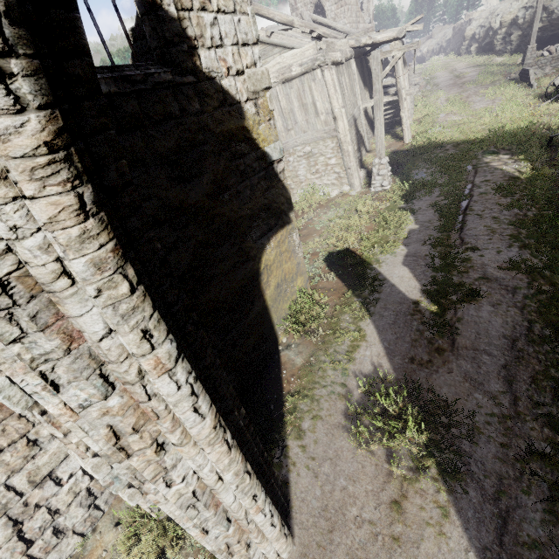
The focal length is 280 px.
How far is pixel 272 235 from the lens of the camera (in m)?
6.40

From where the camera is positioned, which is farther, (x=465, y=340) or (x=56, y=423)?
(x=465, y=340)

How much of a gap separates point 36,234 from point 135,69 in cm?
355

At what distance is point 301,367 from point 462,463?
3.29m

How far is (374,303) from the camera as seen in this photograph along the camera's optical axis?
7.10 m

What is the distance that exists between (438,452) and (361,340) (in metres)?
2.45

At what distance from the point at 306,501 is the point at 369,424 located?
1.63 metres

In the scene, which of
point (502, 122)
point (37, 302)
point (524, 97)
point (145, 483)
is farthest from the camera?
point (524, 97)

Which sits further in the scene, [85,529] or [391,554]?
[85,529]

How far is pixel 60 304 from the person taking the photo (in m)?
1.50

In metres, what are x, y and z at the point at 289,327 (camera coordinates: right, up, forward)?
(0.26, -1.22, 7.14)

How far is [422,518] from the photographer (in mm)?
3934

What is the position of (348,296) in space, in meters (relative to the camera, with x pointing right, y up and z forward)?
(1.91, -0.47, 7.71)

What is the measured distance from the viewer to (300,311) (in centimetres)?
783

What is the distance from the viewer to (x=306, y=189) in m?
12.5

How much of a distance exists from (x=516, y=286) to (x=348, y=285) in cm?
381

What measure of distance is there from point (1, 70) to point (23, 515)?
619cm

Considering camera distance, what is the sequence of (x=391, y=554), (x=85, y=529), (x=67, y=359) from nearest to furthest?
(x=67, y=359) → (x=391, y=554) → (x=85, y=529)

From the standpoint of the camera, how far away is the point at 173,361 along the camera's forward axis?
1916mm

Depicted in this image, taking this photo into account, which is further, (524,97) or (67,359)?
(524,97)

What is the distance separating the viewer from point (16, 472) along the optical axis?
13.5 ft

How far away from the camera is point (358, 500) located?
4.27m

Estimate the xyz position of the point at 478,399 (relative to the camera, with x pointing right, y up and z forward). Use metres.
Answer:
(3.43, -2.07, 4.82)
